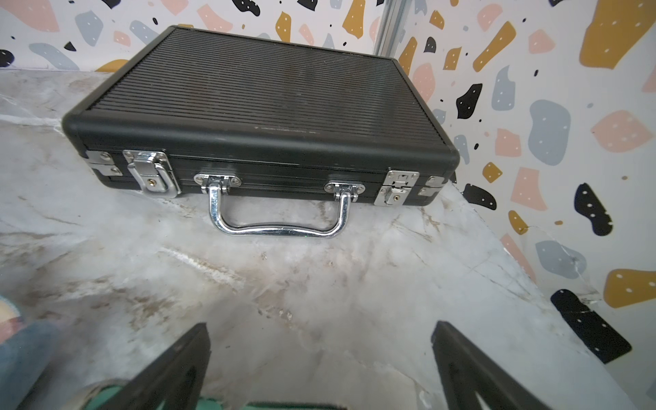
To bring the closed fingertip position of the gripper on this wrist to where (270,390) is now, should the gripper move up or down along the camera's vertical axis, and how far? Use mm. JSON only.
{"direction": "down", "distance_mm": 48}

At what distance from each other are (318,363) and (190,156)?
159 millimetres

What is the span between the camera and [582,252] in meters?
0.215

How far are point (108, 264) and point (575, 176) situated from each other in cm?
39.4

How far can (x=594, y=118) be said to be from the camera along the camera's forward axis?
200mm

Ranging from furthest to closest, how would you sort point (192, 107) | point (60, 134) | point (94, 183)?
1. point (60, 134)
2. point (94, 183)
3. point (192, 107)

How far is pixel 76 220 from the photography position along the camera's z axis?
17.6 centimetres

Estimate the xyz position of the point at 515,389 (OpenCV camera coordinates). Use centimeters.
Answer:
(5.2, 4.7, 6.2)

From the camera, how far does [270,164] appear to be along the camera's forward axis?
179mm

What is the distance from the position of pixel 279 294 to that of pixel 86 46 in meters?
0.427

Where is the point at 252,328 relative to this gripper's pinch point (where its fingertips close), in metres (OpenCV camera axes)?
(-0.046, 0.024, 0.054)

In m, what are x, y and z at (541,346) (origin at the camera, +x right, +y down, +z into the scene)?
(0.161, 0.098, 0.170)

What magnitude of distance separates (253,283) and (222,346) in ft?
0.129

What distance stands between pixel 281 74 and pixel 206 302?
0.678 feet

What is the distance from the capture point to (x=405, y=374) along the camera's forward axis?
146mm

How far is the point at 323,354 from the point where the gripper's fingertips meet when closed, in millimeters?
64

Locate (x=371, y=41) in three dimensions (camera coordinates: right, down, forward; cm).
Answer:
(9.0, -28.3, 42.9)

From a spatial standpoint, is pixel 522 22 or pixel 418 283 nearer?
pixel 418 283

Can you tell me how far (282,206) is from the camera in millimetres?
213

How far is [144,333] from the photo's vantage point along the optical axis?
139mm

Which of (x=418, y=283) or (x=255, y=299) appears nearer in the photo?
(x=255, y=299)

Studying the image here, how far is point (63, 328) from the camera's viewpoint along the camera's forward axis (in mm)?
134

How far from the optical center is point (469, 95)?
0.303 meters

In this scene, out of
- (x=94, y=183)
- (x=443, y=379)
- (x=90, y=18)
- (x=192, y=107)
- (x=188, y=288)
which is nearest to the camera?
(x=443, y=379)

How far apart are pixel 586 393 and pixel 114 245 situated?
343 mm

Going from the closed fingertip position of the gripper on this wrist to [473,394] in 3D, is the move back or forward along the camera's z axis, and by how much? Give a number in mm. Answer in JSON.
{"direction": "back", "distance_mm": 18}
